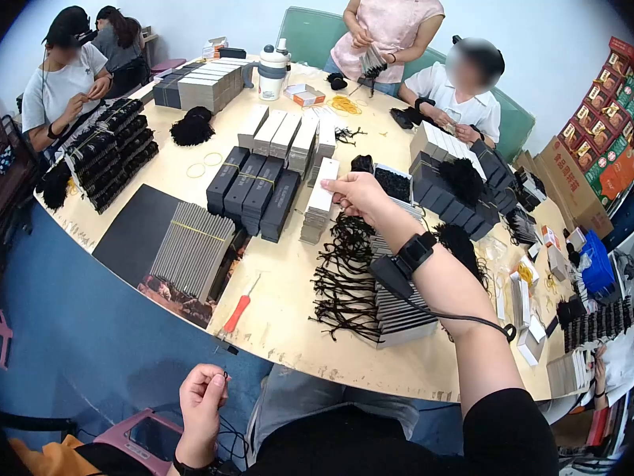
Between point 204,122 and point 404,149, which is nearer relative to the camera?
point 204,122

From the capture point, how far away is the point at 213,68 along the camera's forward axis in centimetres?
58.2

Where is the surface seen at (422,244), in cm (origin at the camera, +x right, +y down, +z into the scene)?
(13.8, 0.8, 29.9)

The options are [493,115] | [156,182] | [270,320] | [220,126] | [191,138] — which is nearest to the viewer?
[270,320]

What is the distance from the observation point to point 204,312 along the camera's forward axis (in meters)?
0.342

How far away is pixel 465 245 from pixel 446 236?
59 millimetres

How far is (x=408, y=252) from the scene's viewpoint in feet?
0.994

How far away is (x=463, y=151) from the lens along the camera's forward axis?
0.602 meters

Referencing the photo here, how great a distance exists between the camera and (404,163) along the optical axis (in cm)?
64.6

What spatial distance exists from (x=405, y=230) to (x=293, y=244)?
0.667ft

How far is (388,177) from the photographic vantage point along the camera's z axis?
0.561 meters

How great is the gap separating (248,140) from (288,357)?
15.10 inches

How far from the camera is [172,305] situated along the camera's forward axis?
0.332 meters

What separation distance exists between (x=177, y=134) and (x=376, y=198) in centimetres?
51.5

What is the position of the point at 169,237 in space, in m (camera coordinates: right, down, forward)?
(-0.220, -0.001, 0.316)

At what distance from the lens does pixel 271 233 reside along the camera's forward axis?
16.24 inches

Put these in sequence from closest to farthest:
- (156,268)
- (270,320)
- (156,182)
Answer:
(156,268), (270,320), (156,182)

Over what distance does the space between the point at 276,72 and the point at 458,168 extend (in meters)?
0.592

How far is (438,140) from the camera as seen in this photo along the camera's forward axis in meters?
0.583

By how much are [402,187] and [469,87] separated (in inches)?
29.25

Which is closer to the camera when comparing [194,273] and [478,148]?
[194,273]

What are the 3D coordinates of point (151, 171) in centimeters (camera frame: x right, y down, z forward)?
(-38.1, -15.3, 45.2)

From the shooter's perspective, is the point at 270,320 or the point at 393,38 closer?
the point at 270,320
